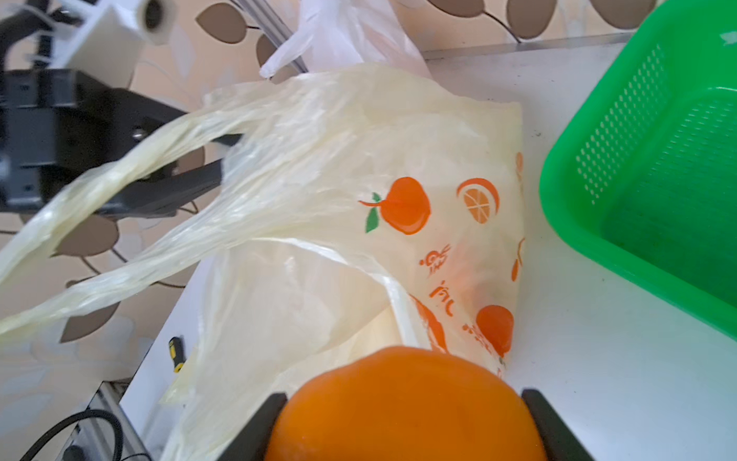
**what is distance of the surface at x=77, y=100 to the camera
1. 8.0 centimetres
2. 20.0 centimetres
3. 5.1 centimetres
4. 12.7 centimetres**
2.

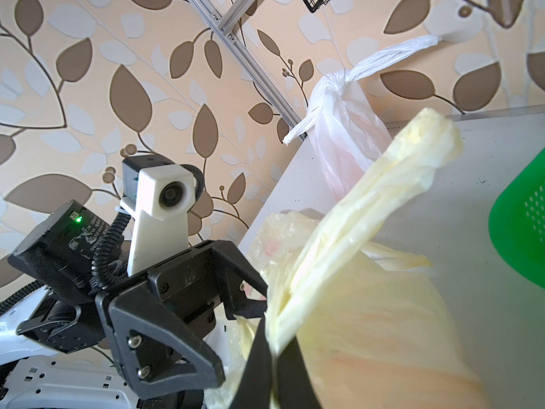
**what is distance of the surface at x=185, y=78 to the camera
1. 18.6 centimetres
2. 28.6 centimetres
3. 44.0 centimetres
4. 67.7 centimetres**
4.

